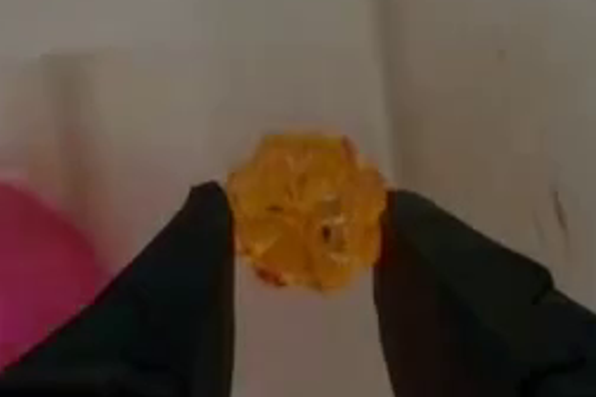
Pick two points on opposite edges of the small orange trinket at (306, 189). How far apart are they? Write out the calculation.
True size ≈ 2.1 cm
Opposite edges: (297, 286), (312, 133)
Apparent size = √((312 - 297)² + (286 - 133)²) = 154 px
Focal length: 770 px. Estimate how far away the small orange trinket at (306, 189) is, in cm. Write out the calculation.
Depth = focal length × true size / apparent size = 770 × 2.1 / 154 = 10.5 cm
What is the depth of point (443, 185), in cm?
16.2
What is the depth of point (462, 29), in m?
0.160
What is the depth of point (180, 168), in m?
0.180
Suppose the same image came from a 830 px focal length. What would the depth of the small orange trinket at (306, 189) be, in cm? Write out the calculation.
Depth = focal length × true size / apparent size = 830 × 2.1 / 154 = 11.3 cm
